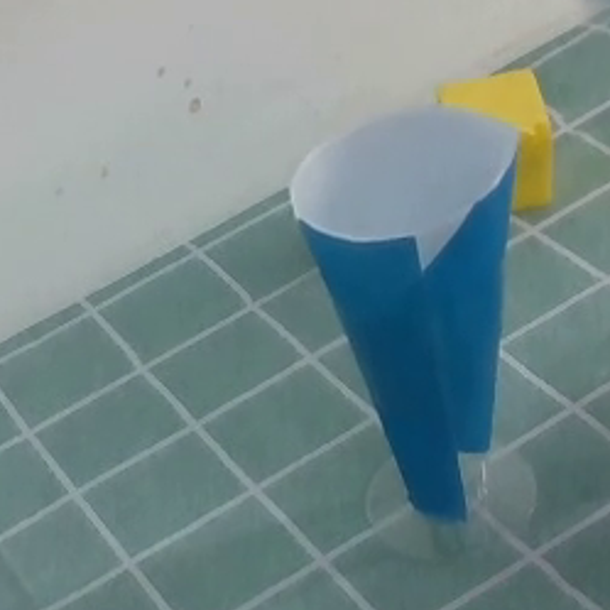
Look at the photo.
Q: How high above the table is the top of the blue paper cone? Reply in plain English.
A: Its top is 5.0 inches up.
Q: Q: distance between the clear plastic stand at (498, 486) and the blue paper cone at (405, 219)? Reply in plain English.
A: Best guess: 4.2 inches.
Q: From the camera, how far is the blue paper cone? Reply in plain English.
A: Roughly 15.7 inches.
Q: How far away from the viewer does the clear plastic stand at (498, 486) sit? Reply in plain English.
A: 18.3 inches.
